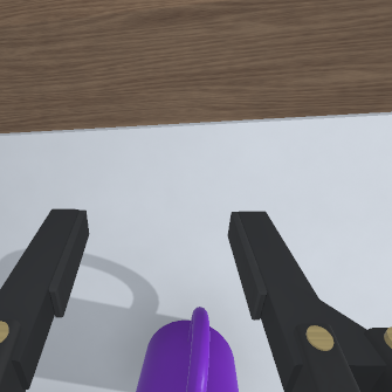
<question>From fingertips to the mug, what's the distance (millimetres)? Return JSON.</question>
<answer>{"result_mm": 135}</answer>
